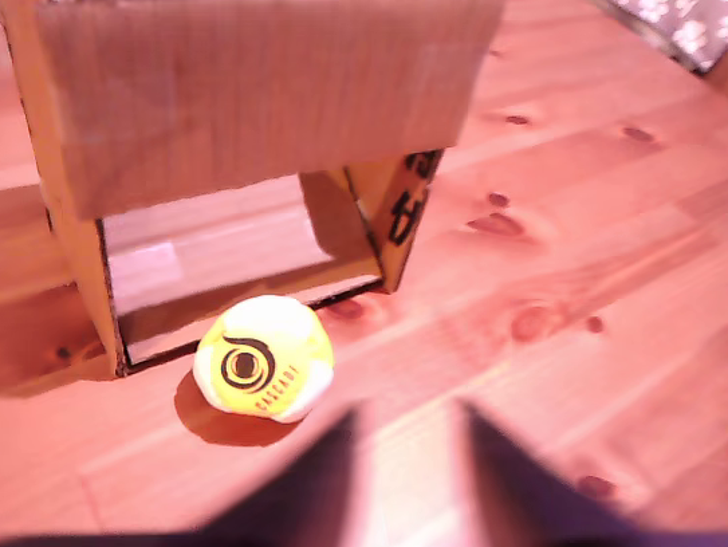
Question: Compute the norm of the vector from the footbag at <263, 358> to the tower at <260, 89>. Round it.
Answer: around 11 cm

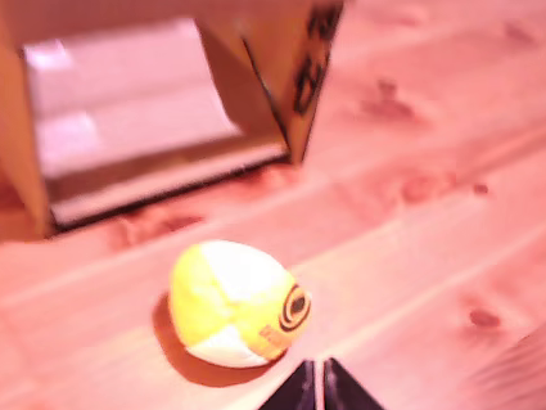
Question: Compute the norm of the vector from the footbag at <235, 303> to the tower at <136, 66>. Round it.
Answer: around 16 cm

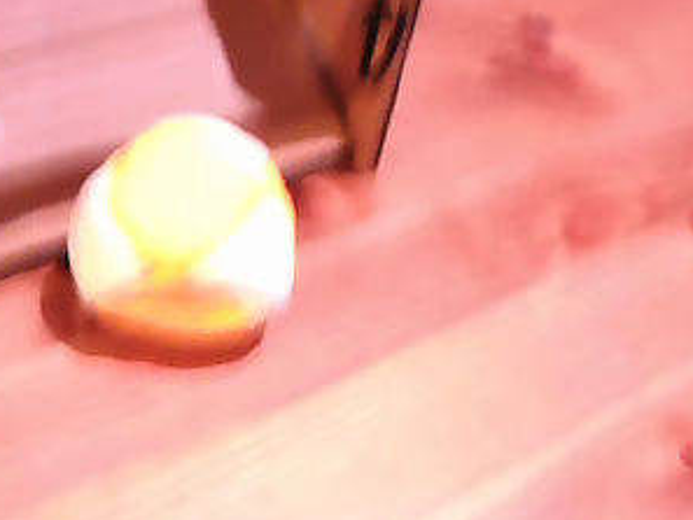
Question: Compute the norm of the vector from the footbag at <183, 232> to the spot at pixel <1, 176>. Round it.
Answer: around 7 cm

